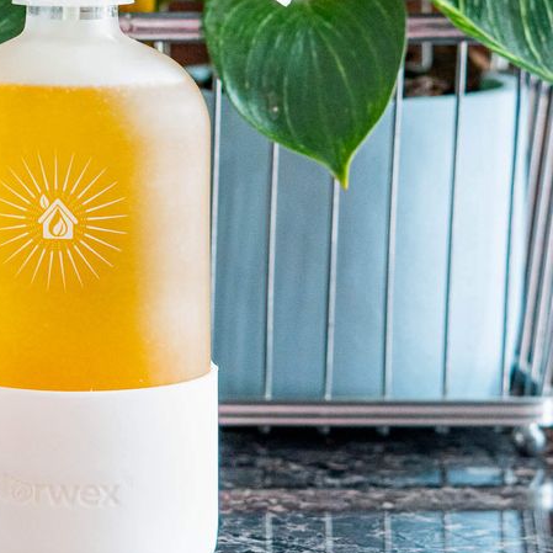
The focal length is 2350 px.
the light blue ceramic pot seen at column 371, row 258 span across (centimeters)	12.4
